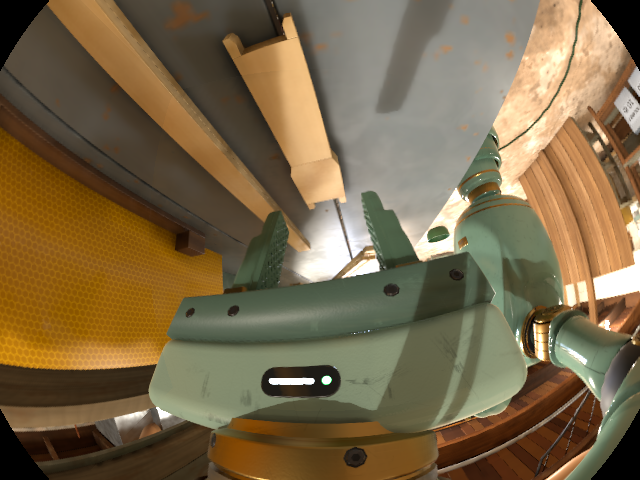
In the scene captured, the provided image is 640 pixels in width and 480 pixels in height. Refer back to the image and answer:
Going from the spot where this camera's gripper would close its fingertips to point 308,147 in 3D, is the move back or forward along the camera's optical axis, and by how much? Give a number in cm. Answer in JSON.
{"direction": "back", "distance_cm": 2.8}

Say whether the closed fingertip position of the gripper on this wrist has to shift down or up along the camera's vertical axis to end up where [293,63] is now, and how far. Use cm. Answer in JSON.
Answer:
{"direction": "up", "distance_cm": 5.6}

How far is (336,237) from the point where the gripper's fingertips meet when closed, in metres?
0.163

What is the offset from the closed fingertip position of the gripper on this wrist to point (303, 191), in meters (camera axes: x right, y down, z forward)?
(-0.015, -0.020, 0.019)

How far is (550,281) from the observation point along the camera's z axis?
0.991ft

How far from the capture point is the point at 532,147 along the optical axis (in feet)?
3.955

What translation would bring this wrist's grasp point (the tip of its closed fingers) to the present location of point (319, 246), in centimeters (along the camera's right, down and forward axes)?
(-0.3, 2.9, 19.1)

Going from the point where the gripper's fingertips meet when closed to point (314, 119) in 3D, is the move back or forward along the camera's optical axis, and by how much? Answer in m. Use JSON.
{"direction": "back", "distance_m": 0.048}

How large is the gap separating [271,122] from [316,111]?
2.4cm

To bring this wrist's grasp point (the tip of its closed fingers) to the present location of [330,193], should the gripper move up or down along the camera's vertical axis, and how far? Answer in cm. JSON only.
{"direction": "up", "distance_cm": 2.0}

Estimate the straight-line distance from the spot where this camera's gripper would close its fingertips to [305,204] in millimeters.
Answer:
63

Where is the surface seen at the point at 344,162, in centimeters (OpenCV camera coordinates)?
(1.8, -5.8, 15.6)

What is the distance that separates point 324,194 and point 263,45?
127 mm

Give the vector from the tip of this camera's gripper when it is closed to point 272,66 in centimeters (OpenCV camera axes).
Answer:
(-2.2, -5.4, -8.1)

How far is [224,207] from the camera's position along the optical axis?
192 mm

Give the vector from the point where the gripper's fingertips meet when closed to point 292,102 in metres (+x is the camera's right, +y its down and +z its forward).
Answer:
(-0.016, -0.048, -0.061)

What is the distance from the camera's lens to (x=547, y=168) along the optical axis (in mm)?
1193

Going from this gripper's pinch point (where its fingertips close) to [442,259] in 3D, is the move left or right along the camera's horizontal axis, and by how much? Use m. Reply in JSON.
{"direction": "right", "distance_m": 0.037}

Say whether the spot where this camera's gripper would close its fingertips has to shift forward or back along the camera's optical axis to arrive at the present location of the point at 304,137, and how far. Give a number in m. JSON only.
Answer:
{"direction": "back", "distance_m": 0.036}
